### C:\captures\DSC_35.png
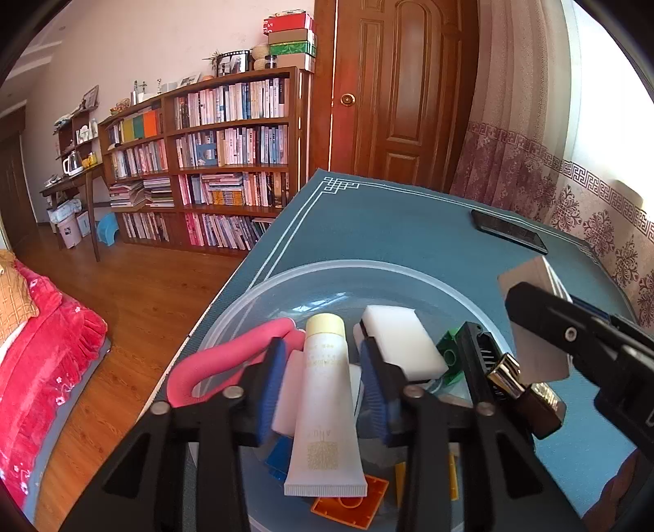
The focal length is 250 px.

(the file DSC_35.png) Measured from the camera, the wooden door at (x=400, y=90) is 94 cm away.
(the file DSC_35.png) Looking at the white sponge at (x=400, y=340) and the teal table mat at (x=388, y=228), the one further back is the teal table mat.
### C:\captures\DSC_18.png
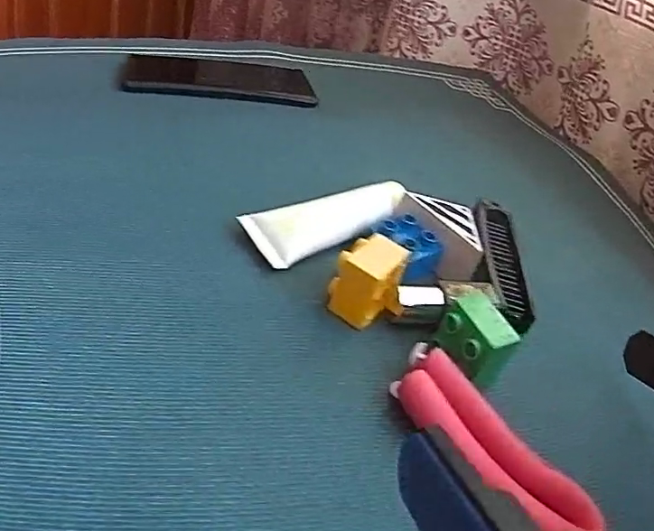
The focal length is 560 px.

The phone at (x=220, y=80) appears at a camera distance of 45 cm.
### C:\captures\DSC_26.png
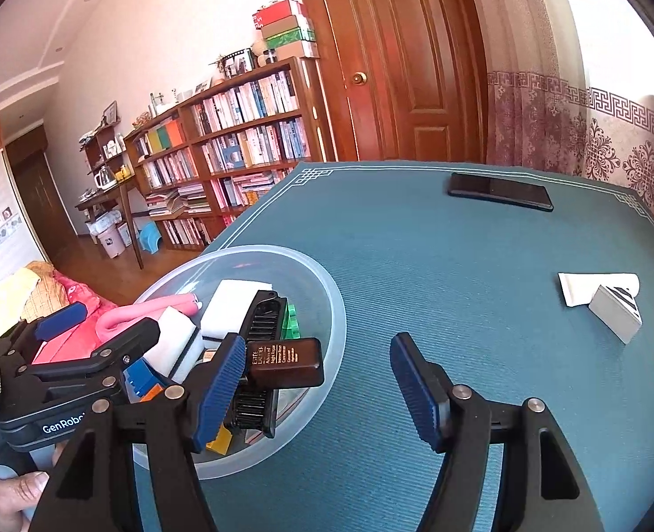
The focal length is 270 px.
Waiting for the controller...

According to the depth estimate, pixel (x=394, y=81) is 102 cm from the camera.
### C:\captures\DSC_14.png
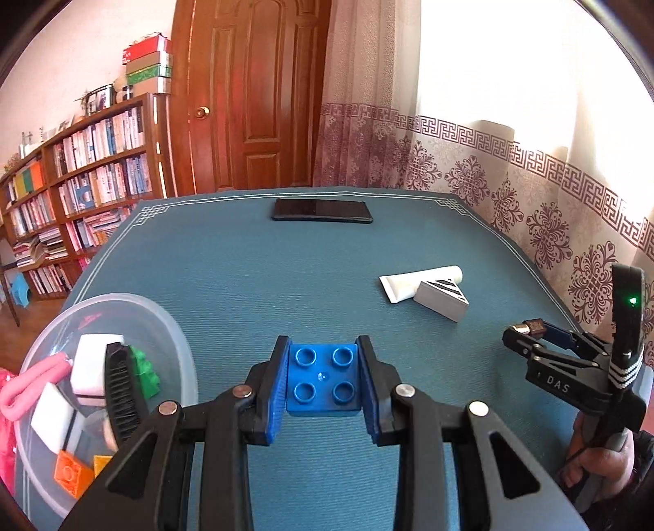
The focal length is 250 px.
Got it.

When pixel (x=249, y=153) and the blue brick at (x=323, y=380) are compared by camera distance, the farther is pixel (x=249, y=153).
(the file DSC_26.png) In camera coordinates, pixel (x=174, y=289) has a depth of 26 cm.
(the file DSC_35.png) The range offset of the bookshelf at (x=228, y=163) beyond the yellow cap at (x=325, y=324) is 107 cm.
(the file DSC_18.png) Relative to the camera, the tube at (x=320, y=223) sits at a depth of 29 cm.
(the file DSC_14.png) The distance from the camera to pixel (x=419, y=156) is 55 cm.
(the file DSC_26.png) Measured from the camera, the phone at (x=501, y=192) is 32 cm away.
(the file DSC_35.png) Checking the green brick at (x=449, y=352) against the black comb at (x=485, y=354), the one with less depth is the black comb.
